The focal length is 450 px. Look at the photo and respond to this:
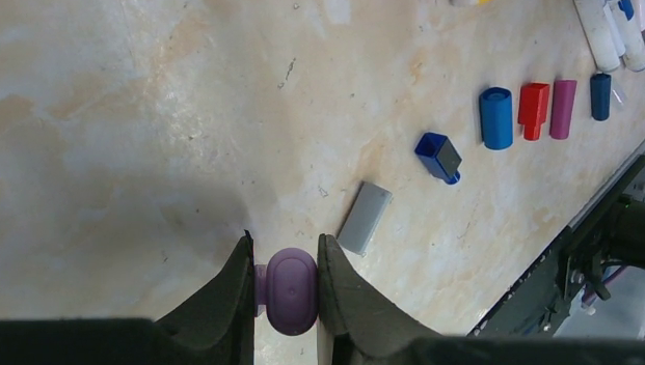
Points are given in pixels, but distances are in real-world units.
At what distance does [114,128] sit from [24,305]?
5.4cm

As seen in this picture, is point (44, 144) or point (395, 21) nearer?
point (44, 144)

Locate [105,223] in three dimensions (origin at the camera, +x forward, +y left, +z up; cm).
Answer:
(12.4, 6.2, -1.2)

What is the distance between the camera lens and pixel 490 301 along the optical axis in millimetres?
337

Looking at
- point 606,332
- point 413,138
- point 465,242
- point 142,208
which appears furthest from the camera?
point 606,332

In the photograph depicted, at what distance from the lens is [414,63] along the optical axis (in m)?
0.20

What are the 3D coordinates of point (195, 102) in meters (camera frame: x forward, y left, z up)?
(0.134, 0.039, 0.024)

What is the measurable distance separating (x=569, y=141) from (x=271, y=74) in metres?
0.29

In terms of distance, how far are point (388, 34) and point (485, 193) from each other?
0.14 metres

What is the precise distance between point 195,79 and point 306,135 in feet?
0.16

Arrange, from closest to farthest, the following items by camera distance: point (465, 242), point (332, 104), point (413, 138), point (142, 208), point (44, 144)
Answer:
1. point (44, 144)
2. point (142, 208)
3. point (332, 104)
4. point (413, 138)
5. point (465, 242)

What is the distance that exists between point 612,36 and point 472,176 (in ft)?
0.54

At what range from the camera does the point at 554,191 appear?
36.3 centimetres

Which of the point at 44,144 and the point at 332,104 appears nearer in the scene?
the point at 44,144

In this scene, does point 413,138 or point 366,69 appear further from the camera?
point 413,138

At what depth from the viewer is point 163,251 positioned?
14.0cm

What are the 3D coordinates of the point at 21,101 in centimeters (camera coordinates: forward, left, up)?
(10.2, 7.2, 2.0)

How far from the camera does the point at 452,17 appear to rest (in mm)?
210

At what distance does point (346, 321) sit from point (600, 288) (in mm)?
469

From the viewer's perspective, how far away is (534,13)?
0.26 meters

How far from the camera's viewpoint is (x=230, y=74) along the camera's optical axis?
0.14m

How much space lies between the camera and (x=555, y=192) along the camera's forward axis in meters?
0.36

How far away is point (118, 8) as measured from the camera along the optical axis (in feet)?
0.37
